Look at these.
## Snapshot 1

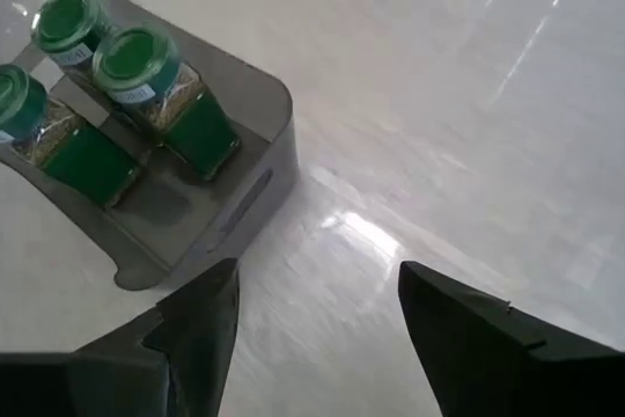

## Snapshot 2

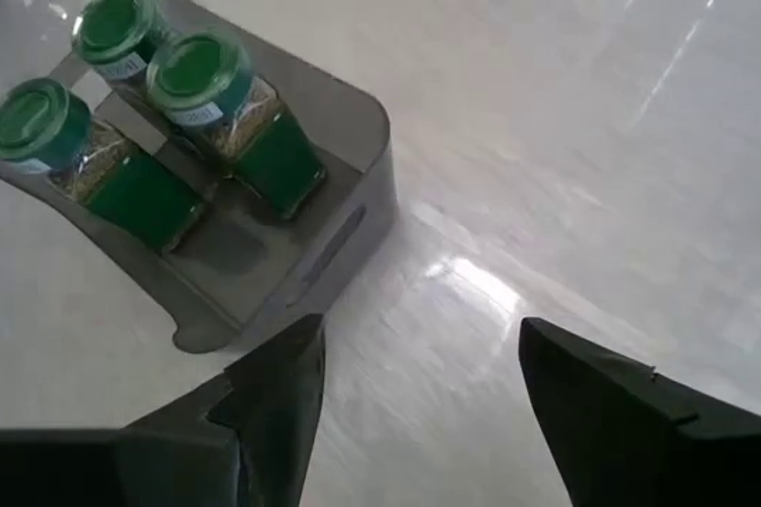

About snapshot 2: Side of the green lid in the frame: left.
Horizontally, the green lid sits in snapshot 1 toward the left.
